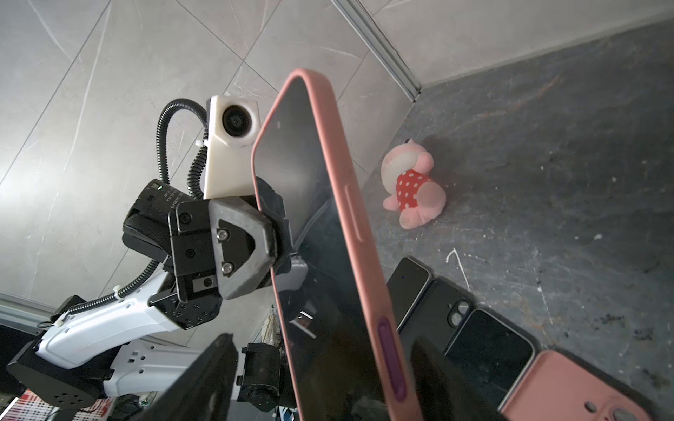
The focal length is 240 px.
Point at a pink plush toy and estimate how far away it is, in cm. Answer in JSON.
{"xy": [417, 196], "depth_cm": 40.1}
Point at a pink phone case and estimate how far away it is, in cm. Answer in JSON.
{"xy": [375, 300], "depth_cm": 6.3}
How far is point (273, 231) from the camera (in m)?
0.114
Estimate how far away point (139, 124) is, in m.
0.549
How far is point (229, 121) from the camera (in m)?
0.170
